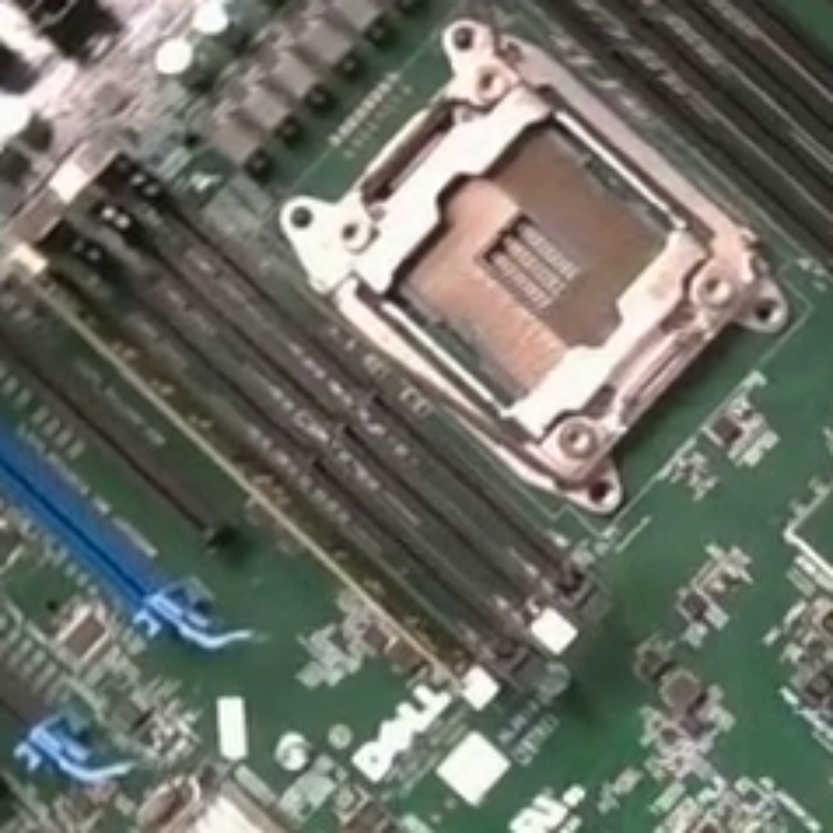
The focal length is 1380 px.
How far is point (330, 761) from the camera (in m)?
0.319
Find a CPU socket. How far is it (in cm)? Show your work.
Pixel: (530, 257)
Edges: (395, 138), (668, 385)
Span in pixels = sqrt((668 - 395)^2 + (385 - 138)^2) = 368 px
True span ≈ 8.4 cm
Depth = focal length * true span / span in pixels = 1380 * 8.4 / 368 = 31.5 cm
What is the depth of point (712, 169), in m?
0.316
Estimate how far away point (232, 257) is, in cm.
31.7
